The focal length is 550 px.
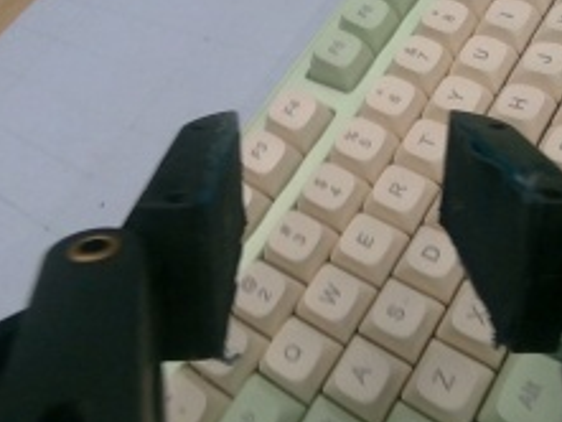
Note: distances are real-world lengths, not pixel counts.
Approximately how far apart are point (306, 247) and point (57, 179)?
157 mm

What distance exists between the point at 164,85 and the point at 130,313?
0.740ft

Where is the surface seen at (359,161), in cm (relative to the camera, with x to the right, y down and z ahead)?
(2.5, -1.5, 17.0)

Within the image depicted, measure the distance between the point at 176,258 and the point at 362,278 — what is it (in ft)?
0.282

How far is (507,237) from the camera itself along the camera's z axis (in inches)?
3.28

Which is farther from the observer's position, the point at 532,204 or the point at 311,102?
the point at 311,102

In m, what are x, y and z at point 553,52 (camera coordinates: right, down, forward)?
(0.087, -0.051, 0.169)

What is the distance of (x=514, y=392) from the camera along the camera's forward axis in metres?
0.129

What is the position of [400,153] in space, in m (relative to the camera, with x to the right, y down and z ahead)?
(0.037, -0.018, 0.169)

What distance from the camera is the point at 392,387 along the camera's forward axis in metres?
0.140

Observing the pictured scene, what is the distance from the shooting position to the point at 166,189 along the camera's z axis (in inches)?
3.35

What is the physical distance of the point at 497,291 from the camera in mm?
88

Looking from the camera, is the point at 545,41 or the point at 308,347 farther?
the point at 545,41

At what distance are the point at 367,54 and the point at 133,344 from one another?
0.508ft

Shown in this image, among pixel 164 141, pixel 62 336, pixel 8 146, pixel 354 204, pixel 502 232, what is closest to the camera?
pixel 62 336

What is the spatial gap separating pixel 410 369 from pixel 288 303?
3.8 cm

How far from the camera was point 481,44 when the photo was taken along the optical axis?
0.179 meters

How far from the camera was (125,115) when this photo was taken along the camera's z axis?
273mm

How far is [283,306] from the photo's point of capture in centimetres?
15.8

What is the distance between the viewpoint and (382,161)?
0.562 feet

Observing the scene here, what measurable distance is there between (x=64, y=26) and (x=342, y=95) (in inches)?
8.52

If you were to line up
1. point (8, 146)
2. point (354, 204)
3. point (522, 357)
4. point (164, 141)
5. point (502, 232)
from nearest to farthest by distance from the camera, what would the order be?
point (502, 232) → point (522, 357) → point (354, 204) → point (164, 141) → point (8, 146)

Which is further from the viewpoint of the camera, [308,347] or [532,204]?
[308,347]
